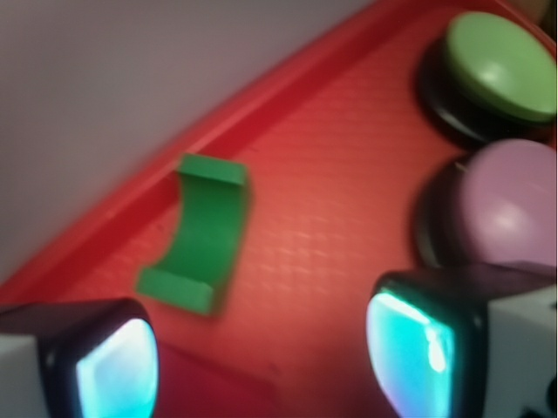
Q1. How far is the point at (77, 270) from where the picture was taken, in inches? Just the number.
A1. 5.5

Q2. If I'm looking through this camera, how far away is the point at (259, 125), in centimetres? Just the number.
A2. 16.0

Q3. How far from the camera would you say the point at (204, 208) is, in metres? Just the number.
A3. 0.136

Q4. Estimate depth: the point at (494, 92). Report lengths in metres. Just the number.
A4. 0.126

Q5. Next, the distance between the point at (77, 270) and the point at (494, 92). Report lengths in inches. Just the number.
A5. 8.7

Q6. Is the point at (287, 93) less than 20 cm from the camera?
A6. yes

